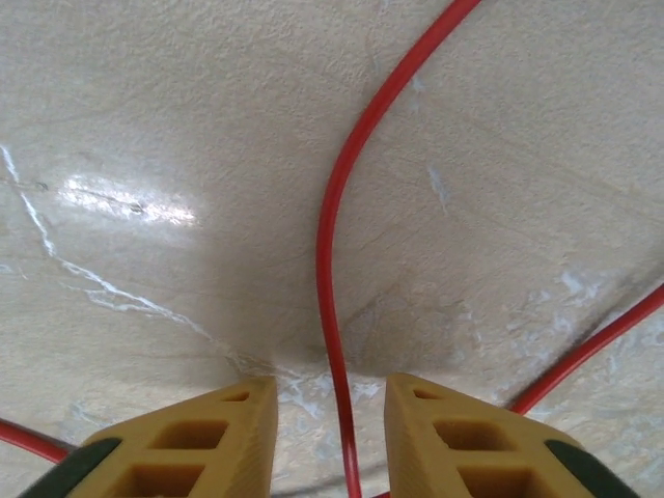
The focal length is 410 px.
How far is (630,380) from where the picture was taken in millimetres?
105

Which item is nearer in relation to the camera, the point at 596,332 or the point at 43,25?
the point at 43,25

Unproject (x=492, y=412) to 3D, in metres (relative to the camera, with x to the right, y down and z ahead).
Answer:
(0.029, 0.030, 0.073)

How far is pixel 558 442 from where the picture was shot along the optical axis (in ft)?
0.208

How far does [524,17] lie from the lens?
70 millimetres

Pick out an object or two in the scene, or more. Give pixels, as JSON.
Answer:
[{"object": "loose red cable", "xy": [325, 259]}]

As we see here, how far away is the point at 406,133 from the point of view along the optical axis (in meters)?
0.077

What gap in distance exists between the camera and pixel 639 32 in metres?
0.071

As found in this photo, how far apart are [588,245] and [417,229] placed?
38 mm

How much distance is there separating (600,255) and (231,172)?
0.266 ft

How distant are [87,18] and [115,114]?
15mm

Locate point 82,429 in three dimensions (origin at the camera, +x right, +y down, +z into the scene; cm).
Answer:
(-6.4, 4.8, 10.6)

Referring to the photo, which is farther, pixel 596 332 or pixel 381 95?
pixel 596 332

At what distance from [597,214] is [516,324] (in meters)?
0.030

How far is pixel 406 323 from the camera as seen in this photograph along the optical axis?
0.312ft

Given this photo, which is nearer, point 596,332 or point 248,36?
point 248,36

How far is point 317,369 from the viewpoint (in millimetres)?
100

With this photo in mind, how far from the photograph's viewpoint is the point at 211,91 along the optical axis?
0.239ft
